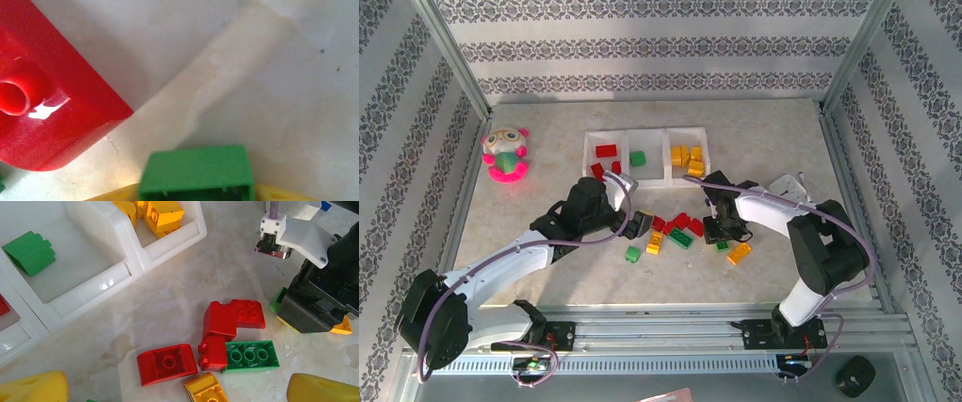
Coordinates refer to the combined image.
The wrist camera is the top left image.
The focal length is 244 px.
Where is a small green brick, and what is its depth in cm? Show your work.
Pixel: (198, 200)
Opposite edges: (139, 199), (255, 196)
Span in pixels = √((255 - 139)² + (199 - 196)²) = 116 px
Physical span ≈ 3.3 cm
Depth = focal length × physical span / span in pixels = 244 × 3.3 / 116 = 6.9 cm
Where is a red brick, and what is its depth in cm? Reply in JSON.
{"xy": [42, 107], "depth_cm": 6.1}
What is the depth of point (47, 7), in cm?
7.1
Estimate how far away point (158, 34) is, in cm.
7.3
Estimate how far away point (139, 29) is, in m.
0.072
